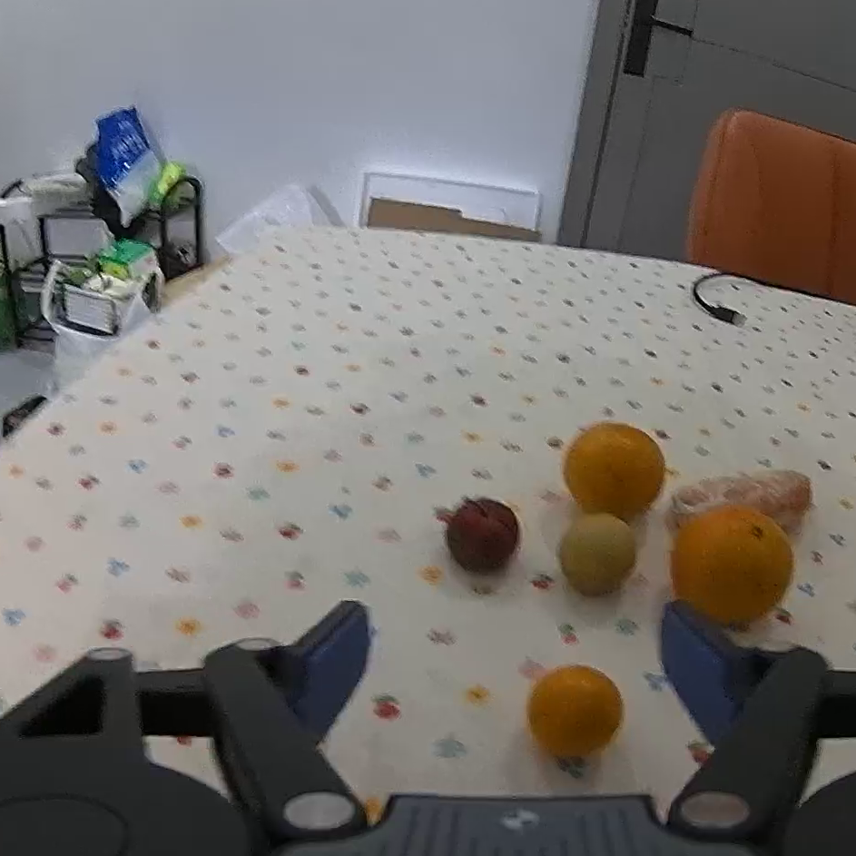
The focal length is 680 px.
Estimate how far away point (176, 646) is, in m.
0.179
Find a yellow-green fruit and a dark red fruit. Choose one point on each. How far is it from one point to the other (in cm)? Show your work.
Yellow-green fruit: at (596, 555), depth ≈ 21.9 cm
Dark red fruit: at (480, 536), depth ≈ 22.1 cm
Gap in the image plane ≈ 3.8 cm
Depth gap = 22.1 − 21.9 = 0.2 cm
Distance = √(gap in the image plane² + depth gap²) = √(3.8² + 0.2²) = 3.8 cm
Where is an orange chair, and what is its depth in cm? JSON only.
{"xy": [834, 221], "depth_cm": 72.4}
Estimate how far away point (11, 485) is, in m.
0.217
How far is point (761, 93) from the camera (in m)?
1.478
